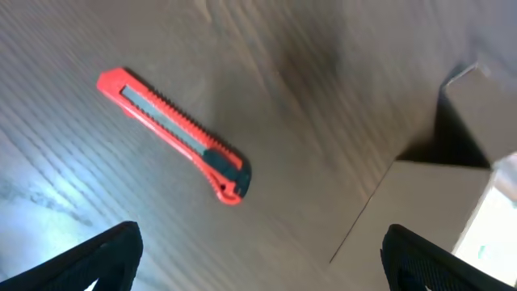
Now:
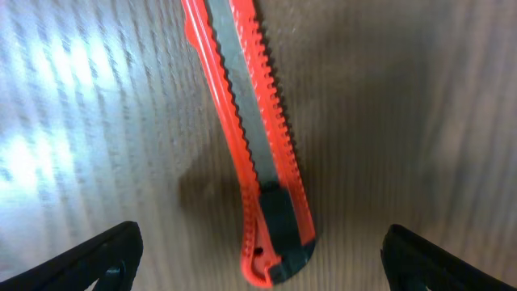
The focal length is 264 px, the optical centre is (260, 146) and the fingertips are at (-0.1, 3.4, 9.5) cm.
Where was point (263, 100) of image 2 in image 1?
[175, 118]
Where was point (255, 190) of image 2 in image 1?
[199, 158]
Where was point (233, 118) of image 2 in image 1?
[167, 134]
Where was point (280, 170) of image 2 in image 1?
[203, 143]
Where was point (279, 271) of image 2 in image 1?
[238, 189]
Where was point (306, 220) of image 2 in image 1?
[232, 157]
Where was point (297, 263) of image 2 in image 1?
[244, 180]
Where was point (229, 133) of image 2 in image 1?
[171, 141]
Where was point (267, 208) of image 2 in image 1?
[209, 162]
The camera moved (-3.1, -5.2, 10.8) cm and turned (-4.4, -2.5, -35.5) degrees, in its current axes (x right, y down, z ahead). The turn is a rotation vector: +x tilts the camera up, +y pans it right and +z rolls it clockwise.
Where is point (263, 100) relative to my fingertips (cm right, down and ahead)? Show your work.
Same point in image 1: (175, 118)
Lens distortion: small
With the camera's turn undone = (175, 118) rotated by (4.4, 2.5, 35.5) degrees = (224, 58)
Shift in y = 58 - 100 = -42 px
Pixels from centre = 58 - 146 = -88 px
Depth = (focal length · move down - pixels from centre · move ahead) / shift = (264 · (-5.2) - (-88) · 10.8) / (-42) = (-1372.8 - (-950.4)) / (-42) = -422.4 / (-42) = 10.1 cm
Right of the camera = (x - centre x) · depth / focal length = (263 - 260) · 10.1 / 264 = 0.1 cm
Down from the camera = (y - centre y) · depth / focal length = (100 - 146) · 10.1 / 264 = -1.8 cm
Offset = (right, down, depth) - fingertips = (0.1, -1.8, 10.1) - (-0.1, 3.4, 9.5) = (0.2, -5.2, 0.6) cm
Would the fingertips close on that exact spot? no
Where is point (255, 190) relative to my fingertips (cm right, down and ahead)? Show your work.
Same point in image 1: (199, 158)
Lens distortion: small
With the camera's turn undone = (199, 158) rotated by (4.4, 2.5, 35.5) degrees = (220, 105)
Shift in y = 105 - 190 = -85 px
Pixels from centre = 105 - 146 = -41 px
Depth = (focal length · move down - pixels from centre · move ahead) / shift = (264 · (-5.2) - (-41) · 10.8) / (-85) = (-1372.8 - (-442.8)) / (-85) = -930 / (-85) = 10.9 cm
Right of the camera = (x - centre x) · depth / focal length = (255 - 260) · 10.9 / 264 = -0.2 cm
Down from the camera = (y - centre y) · depth / focal length = (190 - 146) · 10.9 / 264 = 1.8 cm
Offset = (right, down, depth) - fingertips = (-0.2, 1.8, 10.9) - (-0.1, 3.4, 9.5) = (-0.1, -1.6, 1.4) cm
Would the fingertips close on that exact spot? no
